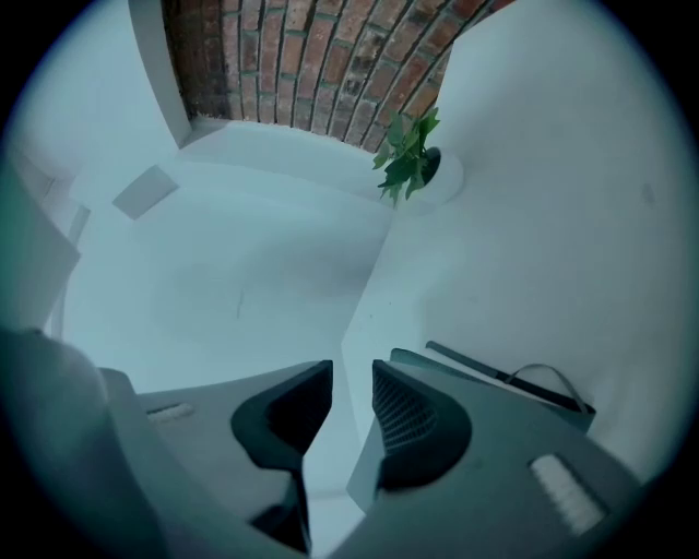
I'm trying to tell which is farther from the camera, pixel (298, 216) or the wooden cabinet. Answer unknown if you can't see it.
unknown
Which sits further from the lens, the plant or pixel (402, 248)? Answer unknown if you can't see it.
pixel (402, 248)
